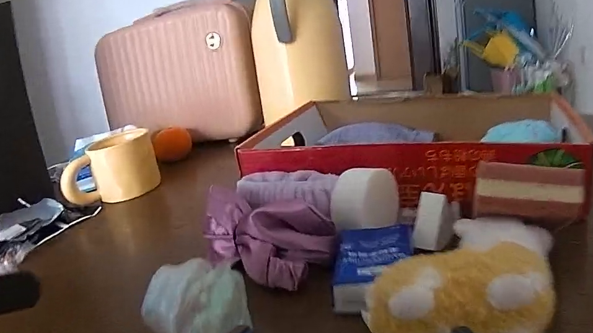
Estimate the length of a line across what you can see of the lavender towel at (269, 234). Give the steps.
Actual span ≈ 6.1 cm
Edges: (262, 284), (275, 201)
Span in pixels = √((275 - 262)² + (284 - 201)²) = 84 px
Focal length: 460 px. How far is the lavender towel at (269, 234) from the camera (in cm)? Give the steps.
Distance = focal length · actual span / span in pixels = 460 · 6.1 / 84 = 33.4 cm
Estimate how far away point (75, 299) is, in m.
0.353
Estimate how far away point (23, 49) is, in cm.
310.1
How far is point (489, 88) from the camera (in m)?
3.020
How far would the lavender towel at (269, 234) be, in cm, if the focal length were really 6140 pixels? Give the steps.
Distance = focal length · actual span / span in pixels = 6140 · 6.1 / 84 = 445.9 cm
